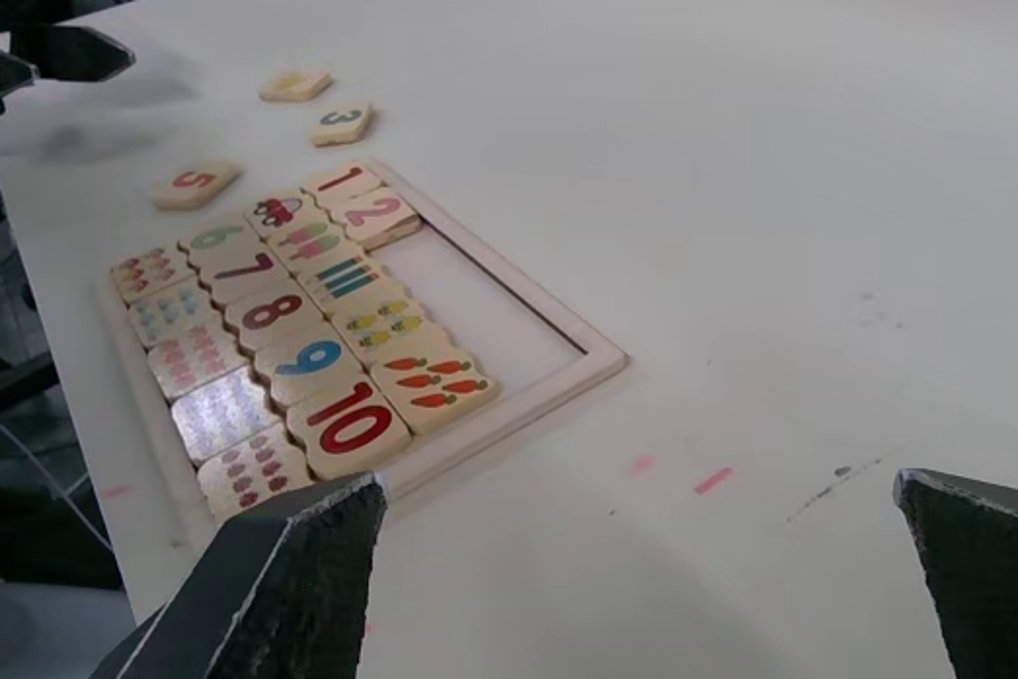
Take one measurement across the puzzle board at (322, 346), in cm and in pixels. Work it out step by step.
Real size ≈ 13.3 cm
Edge pixels: (141, 414), (522, 273)
Apparent size = √((522 - 141)² + (414 - 273)²) = 406 px
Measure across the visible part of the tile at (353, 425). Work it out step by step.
Real size ≈ 2.6 cm
Edge pixels: (307, 449), (389, 408)
Apparent size = √((389 - 307)² + (449 - 408)²) = 92 px
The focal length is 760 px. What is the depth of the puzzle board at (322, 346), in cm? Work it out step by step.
Distance from the camera = focal length · real size / apparent size = 760 · 13.3 / 406 = 24.9 cm
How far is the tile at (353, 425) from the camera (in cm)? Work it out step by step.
Distance from the camera = focal length · real size / apparent size = 760 · 2.6 / 92 = 21.5 cm
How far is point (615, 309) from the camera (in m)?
0.24
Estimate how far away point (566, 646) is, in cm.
16.5
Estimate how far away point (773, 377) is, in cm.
21.1
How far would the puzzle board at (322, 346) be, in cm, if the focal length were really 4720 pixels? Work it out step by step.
Distance from the camera = focal length · real size / apparent size = 4720 · 13.3 / 406 = 154.6 cm
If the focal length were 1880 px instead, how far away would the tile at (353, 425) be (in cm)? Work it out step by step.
Distance from the camera = focal length · real size / apparent size = 1880 · 2.6 / 92 = 53.1 cm
